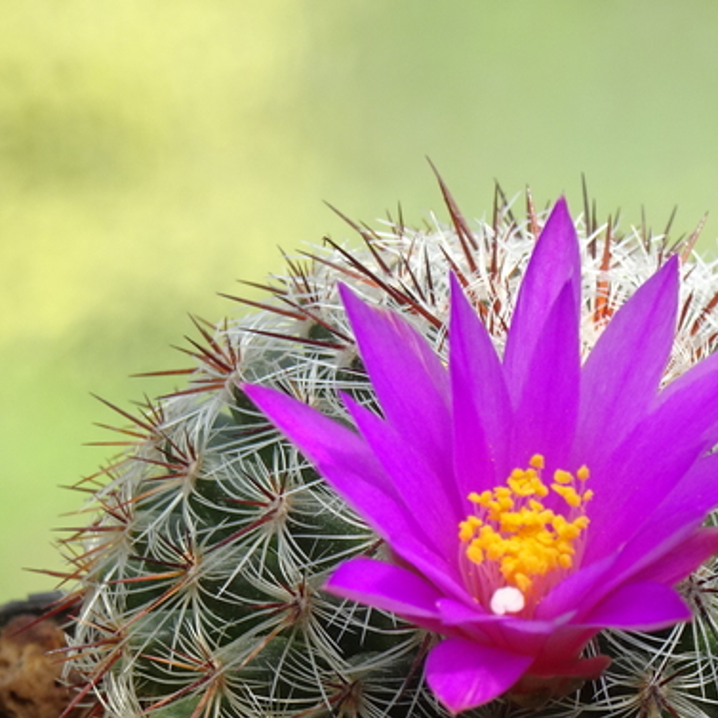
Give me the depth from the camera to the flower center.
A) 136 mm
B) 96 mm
A

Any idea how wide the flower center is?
10 mm.

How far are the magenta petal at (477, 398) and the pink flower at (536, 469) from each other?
6 mm.

